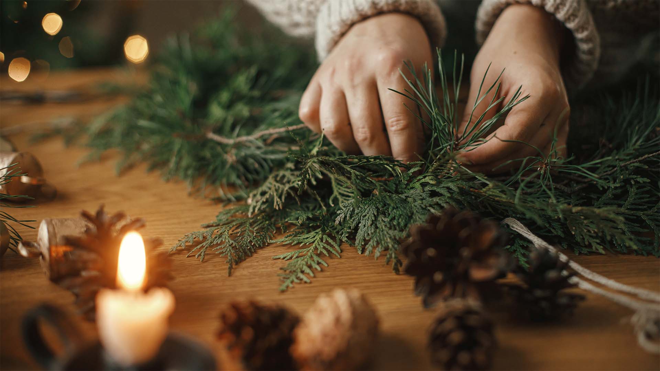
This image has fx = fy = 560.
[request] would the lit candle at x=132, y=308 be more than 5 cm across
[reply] Nope
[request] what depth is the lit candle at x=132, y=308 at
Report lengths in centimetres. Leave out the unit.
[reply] 23.8
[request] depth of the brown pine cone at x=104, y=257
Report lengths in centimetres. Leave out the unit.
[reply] 31.7
